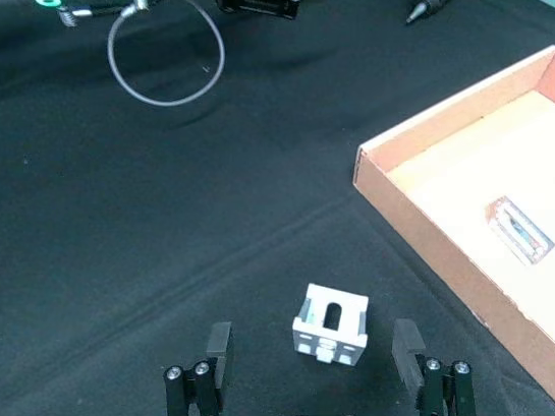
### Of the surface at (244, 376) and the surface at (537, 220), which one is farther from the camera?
the surface at (537, 220)

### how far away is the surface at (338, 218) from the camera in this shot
around 27.2 cm

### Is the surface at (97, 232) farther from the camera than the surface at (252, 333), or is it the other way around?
the surface at (97, 232)

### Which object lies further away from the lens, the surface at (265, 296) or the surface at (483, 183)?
the surface at (483, 183)

